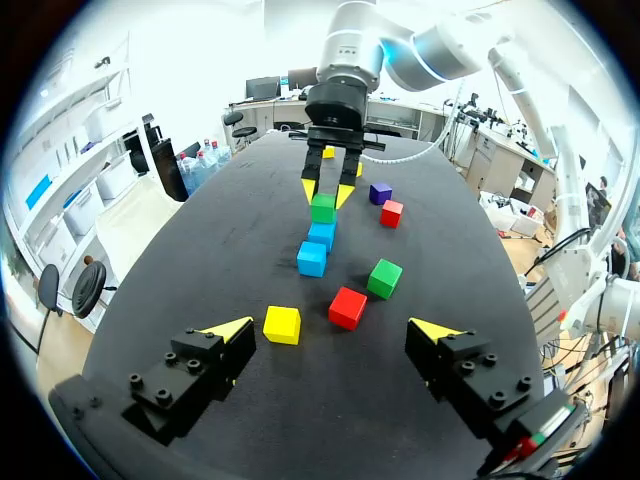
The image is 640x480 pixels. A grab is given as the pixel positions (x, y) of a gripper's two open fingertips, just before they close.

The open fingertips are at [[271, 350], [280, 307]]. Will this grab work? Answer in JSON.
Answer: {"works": true}

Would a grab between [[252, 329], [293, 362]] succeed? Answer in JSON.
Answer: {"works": false, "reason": "slips"}

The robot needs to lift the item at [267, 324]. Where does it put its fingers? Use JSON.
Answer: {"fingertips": [[261, 325], [309, 332]]}

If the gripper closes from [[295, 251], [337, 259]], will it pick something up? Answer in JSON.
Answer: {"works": true}

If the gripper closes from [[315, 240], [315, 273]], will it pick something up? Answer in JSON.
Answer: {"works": false, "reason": "blocked"}

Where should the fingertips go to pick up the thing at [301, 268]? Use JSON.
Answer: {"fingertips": [[293, 260], [333, 266]]}

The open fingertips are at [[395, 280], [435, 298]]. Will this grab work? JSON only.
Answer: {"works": false, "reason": "finger_hits_object"}

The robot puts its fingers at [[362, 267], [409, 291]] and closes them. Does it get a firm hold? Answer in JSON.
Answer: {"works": true}

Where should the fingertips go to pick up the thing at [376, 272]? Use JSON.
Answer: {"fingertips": [[365, 273], [401, 292]]}

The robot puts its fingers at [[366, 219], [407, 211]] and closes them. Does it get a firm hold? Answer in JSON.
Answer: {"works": true}

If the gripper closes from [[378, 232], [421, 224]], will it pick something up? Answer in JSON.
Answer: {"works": false, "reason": "slips"}

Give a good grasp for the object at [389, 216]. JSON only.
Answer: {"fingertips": [[376, 213], [404, 222]]}

